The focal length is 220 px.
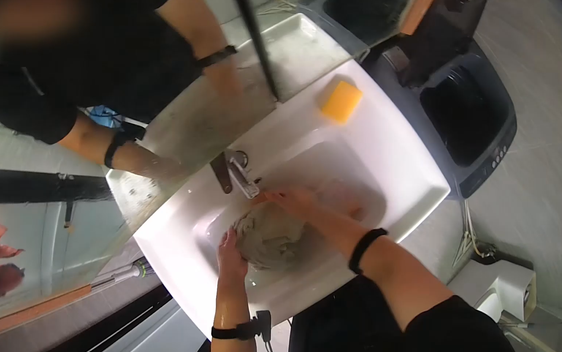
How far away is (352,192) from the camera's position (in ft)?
1.846

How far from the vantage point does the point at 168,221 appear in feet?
1.821

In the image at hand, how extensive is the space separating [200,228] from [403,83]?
2.160 feet

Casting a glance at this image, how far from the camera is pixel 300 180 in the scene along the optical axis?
0.597 metres

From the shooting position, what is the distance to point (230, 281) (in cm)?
42.0

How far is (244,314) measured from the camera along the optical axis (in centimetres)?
39.5

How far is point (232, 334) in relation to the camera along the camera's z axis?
1.159 ft

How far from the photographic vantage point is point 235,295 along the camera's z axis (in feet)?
1.335

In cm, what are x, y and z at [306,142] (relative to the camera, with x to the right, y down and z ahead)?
(6.5, -8.7, 57.2)

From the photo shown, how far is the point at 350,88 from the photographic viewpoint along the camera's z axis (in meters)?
0.534

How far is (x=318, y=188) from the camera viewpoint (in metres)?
0.588

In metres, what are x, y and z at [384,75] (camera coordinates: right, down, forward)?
(0.265, -0.260, 0.491)

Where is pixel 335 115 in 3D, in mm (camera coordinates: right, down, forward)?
(140, -154, 548)

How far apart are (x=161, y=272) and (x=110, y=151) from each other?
37.7 cm
